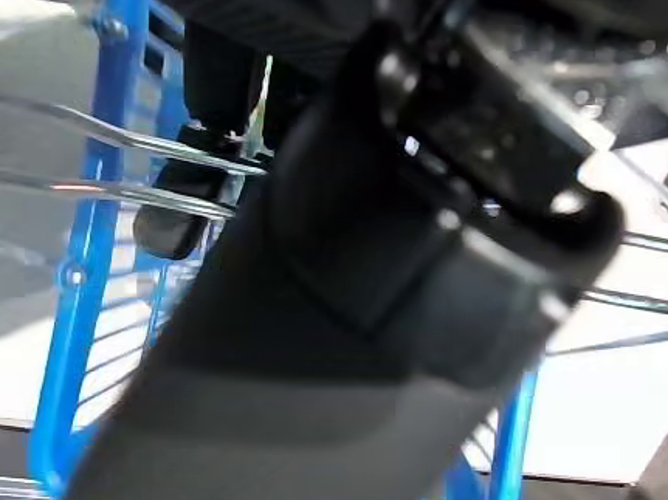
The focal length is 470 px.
[INFO] nearest pick (the surface at (19, 390), the surface at (651, 287)): the surface at (19, 390)
[INFO] nearest pick (the surface at (608, 353), the surface at (667, 163)): the surface at (667, 163)
[INFO] nearest pick (the surface at (10, 452), the surface at (609, 441)): the surface at (10, 452)
[INFO] estimated depth of the surface at (599, 448): 83.2 centimetres
